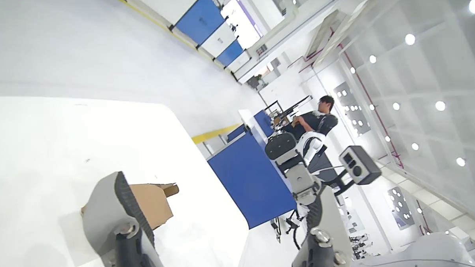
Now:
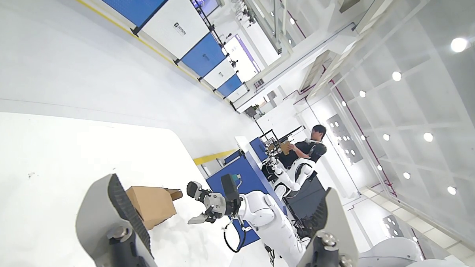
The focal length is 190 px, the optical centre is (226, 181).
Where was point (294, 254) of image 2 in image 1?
hidden
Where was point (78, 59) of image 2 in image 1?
[60, 30]
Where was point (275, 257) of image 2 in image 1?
[281, 234]
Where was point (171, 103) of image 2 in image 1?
[167, 75]
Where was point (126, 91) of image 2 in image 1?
[116, 64]
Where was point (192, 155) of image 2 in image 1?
[192, 133]
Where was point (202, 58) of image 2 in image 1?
[199, 23]
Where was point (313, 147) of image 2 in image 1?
[323, 119]
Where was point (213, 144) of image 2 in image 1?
[214, 120]
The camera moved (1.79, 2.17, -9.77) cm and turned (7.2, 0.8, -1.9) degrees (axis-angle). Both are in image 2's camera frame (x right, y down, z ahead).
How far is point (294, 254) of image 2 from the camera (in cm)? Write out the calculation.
In image 1: hidden, so can't triangulate
Depth ~ 59.1 cm
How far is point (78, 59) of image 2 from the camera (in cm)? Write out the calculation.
In image 1: (60, 30)
Lens distortion: too large to triangulate
Depth ~ 156.4 cm
